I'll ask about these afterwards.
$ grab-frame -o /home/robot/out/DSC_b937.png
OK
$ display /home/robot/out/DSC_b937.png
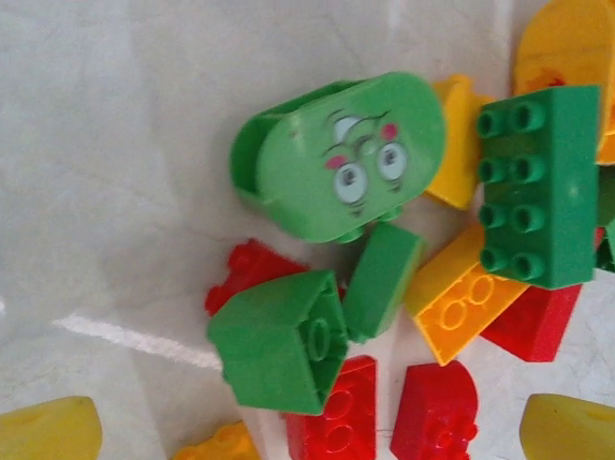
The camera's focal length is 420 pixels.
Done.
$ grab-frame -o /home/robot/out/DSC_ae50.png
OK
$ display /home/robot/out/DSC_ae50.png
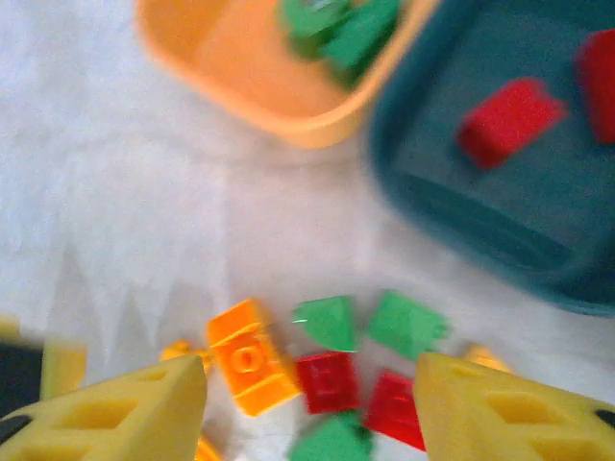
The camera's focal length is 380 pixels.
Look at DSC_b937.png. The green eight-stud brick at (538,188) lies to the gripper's right.
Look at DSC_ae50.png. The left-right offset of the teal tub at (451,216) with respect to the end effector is 9 cm to the right.
